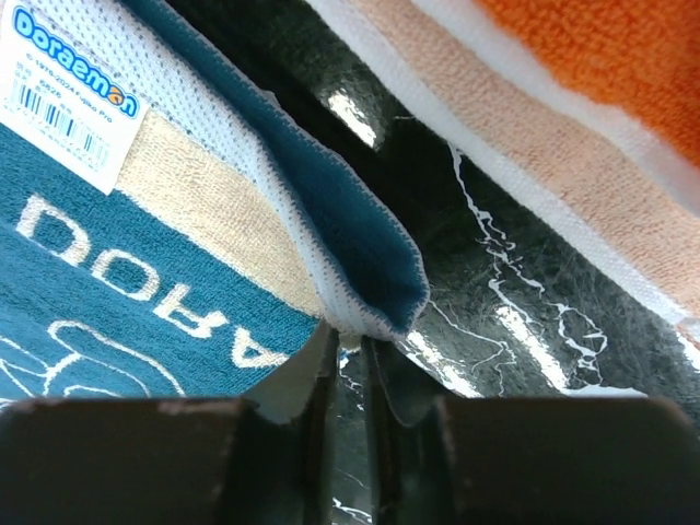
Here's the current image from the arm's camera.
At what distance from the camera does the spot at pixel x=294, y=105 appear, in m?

I'd estimate 0.105 meters.

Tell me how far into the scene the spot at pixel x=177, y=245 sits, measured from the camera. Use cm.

Roughly 13.8 centimeters from the viewpoint.

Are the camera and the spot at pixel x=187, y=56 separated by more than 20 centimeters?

no

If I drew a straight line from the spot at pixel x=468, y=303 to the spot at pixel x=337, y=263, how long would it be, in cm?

Best guess: 4.8 centimeters.

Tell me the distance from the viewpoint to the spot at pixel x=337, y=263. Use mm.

That's 116 millimeters.

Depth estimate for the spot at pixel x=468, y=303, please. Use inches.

Roughly 5.4 inches from the viewpoint.

